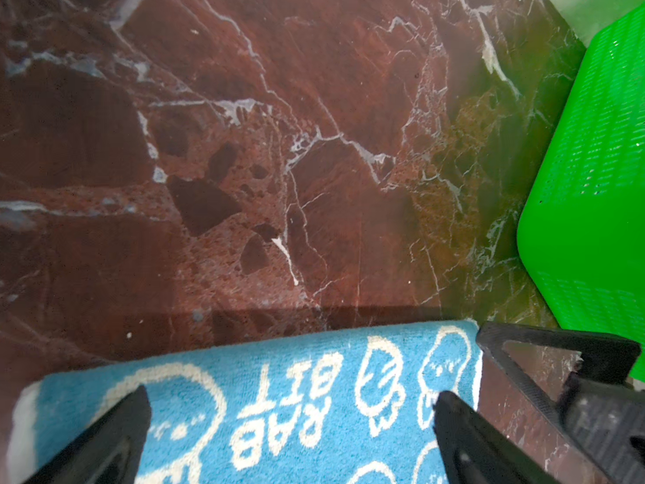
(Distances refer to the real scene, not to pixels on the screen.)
Q: How far off is pixel column 252, row 66 from pixel column 390, row 212?
A: I'd say 11.4 cm.
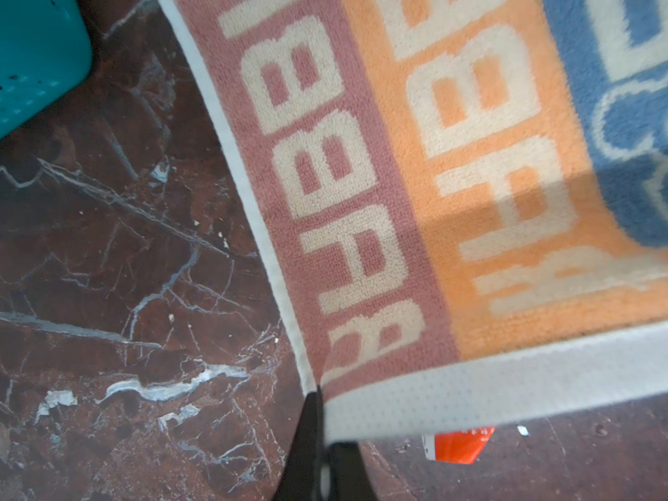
Q: How far off is pixel column 75, row 434 from pixel column 489, row 154?
A: I'd say 31.6 cm.
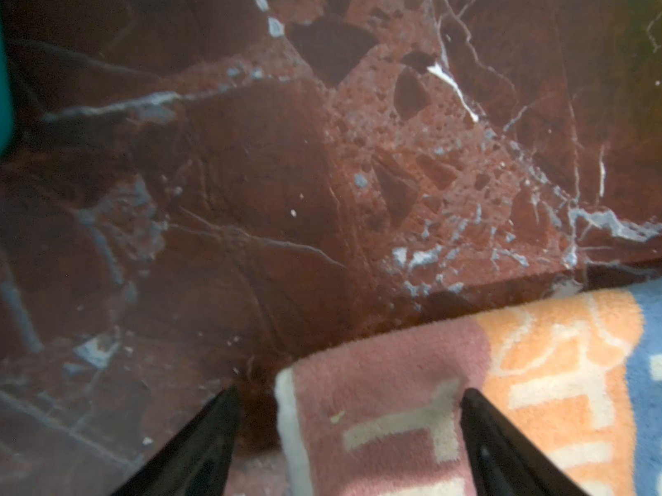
Q: How far off is pixel column 555, row 89 from pixel column 552, row 204?
A: I'd say 4.4 cm.
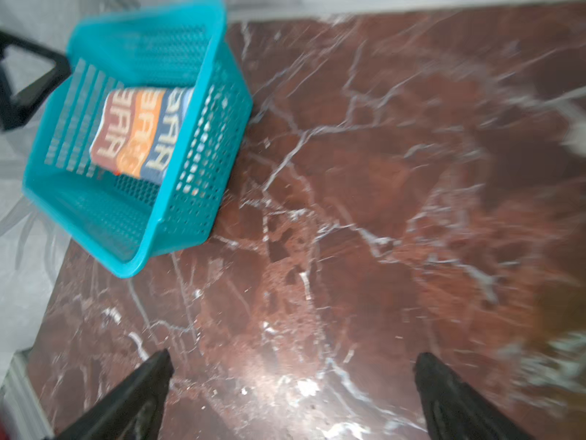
Q: How far off is pixel column 74, row 349 from pixel column 326, row 162?
A: I'd say 53.1 cm.
